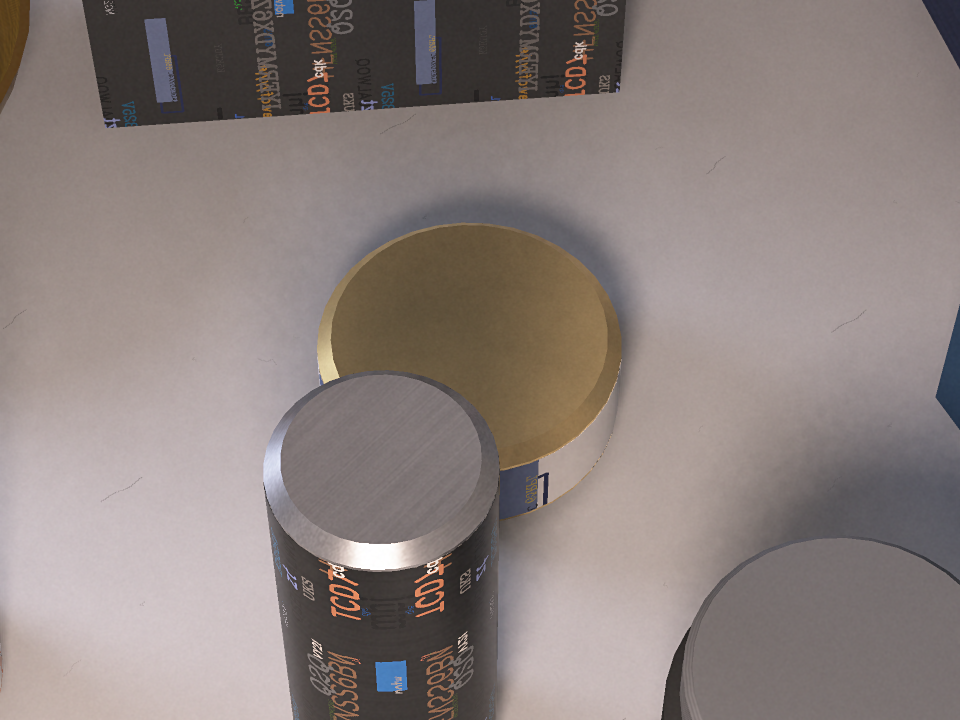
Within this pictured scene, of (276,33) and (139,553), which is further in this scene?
(276,33)

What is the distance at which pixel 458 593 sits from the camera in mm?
584

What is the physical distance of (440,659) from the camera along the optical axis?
60.3 cm

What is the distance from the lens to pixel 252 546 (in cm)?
71.7

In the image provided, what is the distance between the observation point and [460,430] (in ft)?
1.898

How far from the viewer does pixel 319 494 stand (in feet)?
1.866

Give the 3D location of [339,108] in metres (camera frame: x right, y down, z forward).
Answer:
(-0.044, -0.079, 0.805)

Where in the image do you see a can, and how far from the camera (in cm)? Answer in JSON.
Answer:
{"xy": [386, 550], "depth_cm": 56.2}

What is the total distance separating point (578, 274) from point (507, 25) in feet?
0.314

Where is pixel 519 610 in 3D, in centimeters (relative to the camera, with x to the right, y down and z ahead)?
(1.1, 6.9, 70.5)

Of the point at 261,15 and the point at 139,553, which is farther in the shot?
the point at 261,15

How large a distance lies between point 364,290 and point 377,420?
0.148 metres

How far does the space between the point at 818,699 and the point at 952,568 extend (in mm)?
151

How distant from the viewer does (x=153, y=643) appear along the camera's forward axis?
0.699 m

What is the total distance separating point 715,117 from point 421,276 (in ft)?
0.430

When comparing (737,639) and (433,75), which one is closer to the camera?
(737,639)

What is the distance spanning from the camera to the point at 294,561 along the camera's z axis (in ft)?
1.890

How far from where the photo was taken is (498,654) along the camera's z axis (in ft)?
2.288
